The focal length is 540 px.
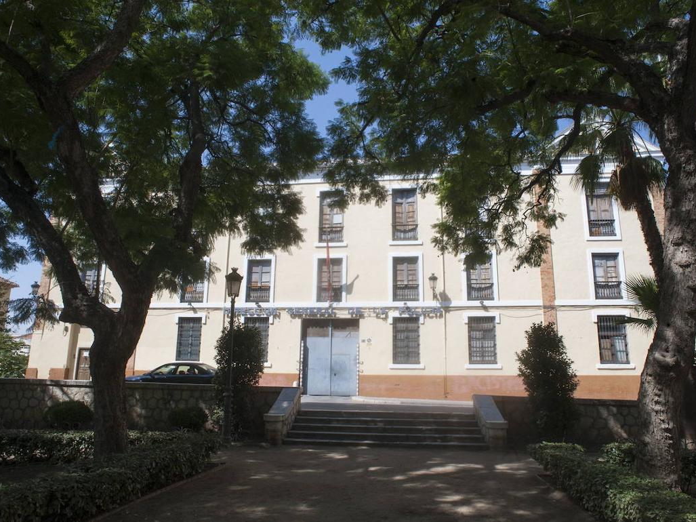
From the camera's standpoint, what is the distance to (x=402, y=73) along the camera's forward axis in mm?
8099

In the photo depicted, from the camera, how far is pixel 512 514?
252 inches

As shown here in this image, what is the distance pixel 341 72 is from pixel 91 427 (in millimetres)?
9664

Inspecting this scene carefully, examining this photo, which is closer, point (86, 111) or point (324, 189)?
point (86, 111)

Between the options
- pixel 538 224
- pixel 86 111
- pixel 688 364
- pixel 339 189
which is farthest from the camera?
pixel 538 224

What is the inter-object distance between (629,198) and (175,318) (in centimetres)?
1685

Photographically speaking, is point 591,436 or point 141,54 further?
point 591,436

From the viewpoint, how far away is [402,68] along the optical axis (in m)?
8.06

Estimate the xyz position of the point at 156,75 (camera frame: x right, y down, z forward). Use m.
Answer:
(-2.97, -2.87, 8.26)

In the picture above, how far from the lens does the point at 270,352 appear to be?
20.4m

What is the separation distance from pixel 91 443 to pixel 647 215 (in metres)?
10.7

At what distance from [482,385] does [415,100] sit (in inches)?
529

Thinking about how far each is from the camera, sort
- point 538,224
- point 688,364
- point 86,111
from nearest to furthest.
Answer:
point 688,364 < point 86,111 < point 538,224

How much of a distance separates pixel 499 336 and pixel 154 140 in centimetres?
1453

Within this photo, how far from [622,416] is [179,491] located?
31.5 feet

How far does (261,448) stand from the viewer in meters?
11.3

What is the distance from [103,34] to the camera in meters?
7.80

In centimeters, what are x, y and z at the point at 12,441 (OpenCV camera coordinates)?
(-587, 316, 933)

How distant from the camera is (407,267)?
2067 cm

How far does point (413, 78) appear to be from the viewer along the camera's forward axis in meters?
8.23

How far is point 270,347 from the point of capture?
807 inches

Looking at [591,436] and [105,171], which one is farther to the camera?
[591,436]

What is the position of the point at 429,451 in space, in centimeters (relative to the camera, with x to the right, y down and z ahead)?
(168, 393, 1103)
